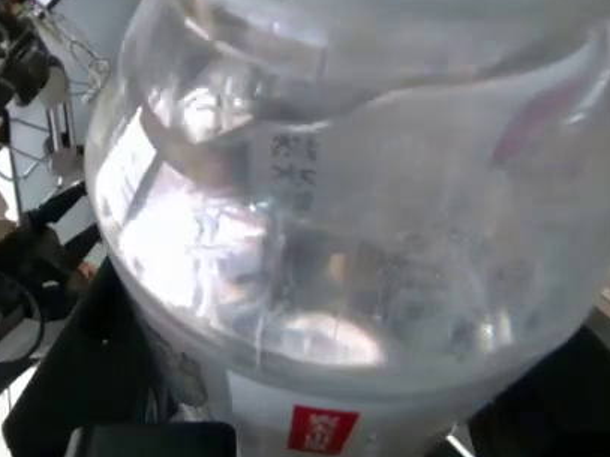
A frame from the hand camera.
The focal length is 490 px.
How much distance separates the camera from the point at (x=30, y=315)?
~0.487 m.
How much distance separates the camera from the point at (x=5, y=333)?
~0.477 m.
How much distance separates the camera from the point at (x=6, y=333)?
~0.477 m.
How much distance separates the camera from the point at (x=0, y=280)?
~0.465 m.
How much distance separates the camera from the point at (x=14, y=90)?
~1.253 m.
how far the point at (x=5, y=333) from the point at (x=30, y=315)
~0.030 m.
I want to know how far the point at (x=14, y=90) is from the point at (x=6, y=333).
~1.039 m.
